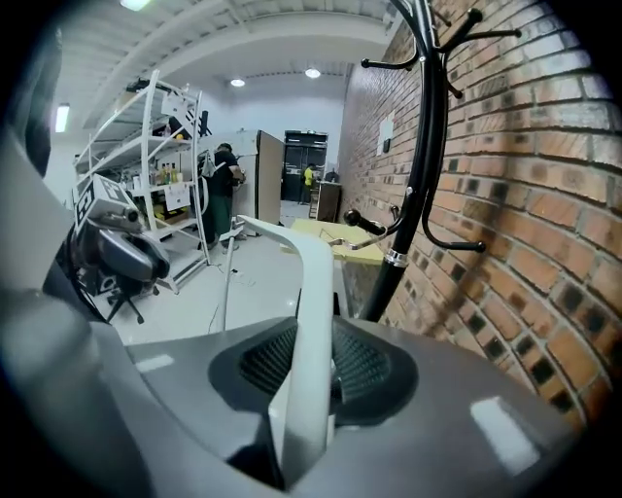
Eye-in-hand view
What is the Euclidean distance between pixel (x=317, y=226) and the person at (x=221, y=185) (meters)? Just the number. 1.53
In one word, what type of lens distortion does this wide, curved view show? Fisheye
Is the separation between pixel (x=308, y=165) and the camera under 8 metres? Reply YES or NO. YES
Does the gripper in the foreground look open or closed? It can't be clearly told from this view whether the gripper is open or closed.
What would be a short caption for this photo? Workshop beside a brick wall
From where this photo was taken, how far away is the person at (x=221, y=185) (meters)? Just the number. 1.69
